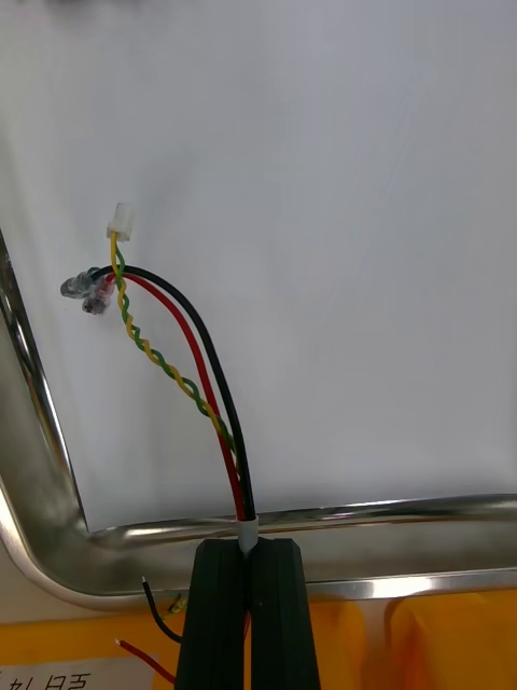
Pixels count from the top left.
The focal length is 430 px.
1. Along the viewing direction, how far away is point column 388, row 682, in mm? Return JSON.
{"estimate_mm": 219}
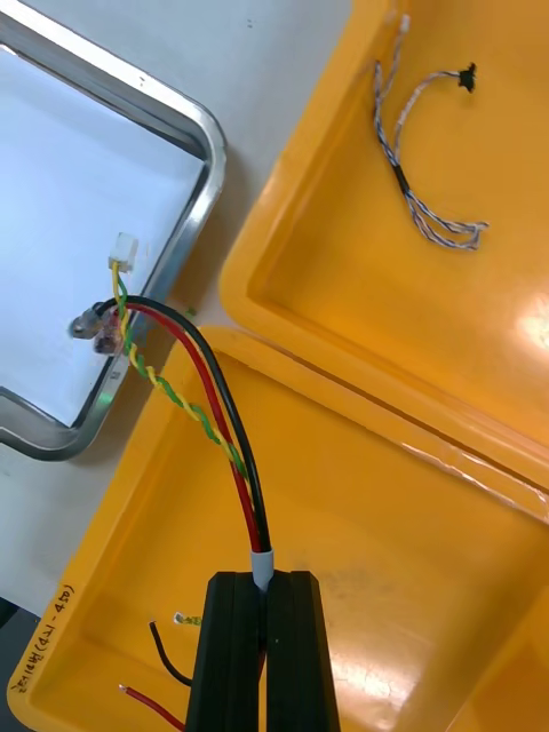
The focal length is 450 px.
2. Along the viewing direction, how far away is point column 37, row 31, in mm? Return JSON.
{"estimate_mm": 269}
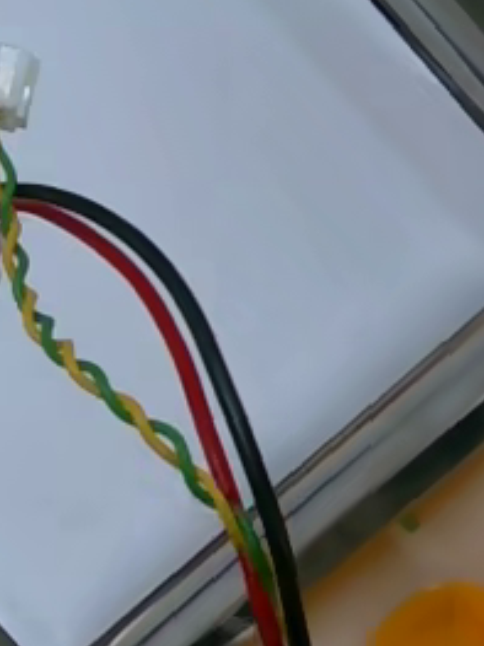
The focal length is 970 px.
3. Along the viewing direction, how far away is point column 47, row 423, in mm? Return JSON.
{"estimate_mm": 301}
